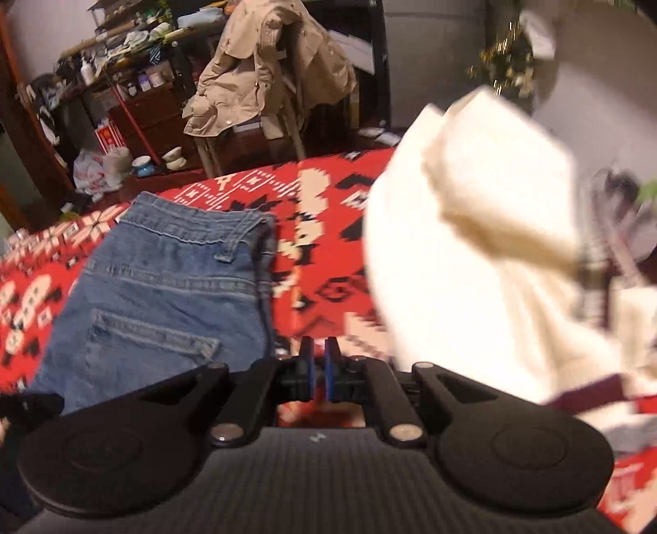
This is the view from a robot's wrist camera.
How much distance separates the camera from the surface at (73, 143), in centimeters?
The surface at (73, 143) sits about 167.9 centimeters away.
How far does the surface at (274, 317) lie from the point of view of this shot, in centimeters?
Maybe 20.9 centimeters.
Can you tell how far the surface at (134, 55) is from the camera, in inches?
Somewhere near 44.4 inches.
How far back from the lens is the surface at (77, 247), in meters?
It's about 0.328 meters away.
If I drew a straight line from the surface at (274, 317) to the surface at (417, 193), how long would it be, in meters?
Just about 0.135 meters.
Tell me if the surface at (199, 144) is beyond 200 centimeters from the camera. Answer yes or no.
No
